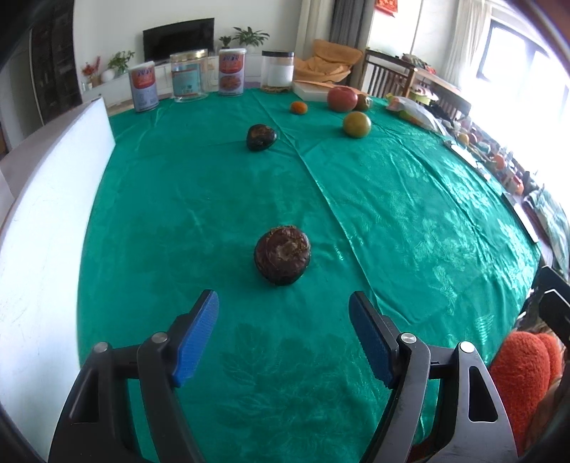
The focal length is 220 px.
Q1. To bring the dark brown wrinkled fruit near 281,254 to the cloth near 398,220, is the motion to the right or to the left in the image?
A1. right

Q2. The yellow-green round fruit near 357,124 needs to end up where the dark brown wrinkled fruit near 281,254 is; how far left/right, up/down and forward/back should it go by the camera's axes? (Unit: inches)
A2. 4.9 left, then 7.8 down, then 6.4 back

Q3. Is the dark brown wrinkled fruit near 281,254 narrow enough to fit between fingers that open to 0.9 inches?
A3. Nope.

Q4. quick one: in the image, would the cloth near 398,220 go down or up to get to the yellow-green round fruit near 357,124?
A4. up

